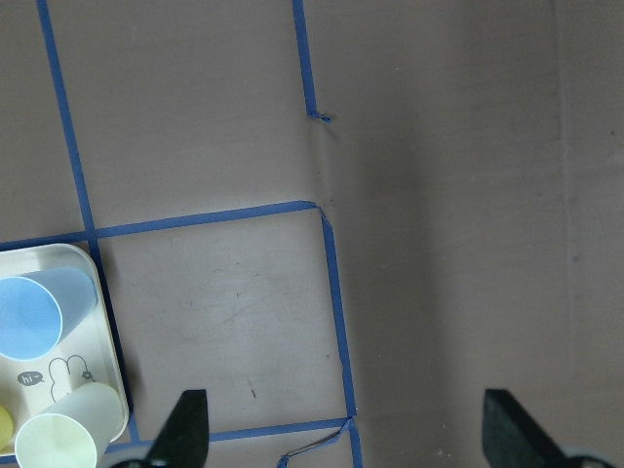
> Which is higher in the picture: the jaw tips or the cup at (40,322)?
the cup at (40,322)
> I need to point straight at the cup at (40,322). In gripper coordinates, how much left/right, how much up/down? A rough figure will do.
left by 0.29 metres and down by 0.06 metres
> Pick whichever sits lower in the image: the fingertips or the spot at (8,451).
the spot at (8,451)
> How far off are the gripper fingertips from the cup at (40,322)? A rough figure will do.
0.41 metres
